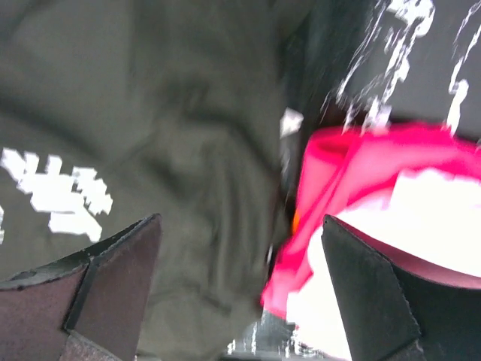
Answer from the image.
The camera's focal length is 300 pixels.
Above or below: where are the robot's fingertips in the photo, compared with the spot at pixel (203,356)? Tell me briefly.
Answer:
The robot's fingertips appear above the spot at pixel (203,356) in the photo.
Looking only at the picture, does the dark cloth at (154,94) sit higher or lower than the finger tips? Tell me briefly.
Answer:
In the picture, the dark cloth at (154,94) appears higher than the finger tips.
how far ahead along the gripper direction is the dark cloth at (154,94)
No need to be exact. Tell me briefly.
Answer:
11 cm in the pointing direction.
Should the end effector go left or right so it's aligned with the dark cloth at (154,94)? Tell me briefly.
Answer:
Left.
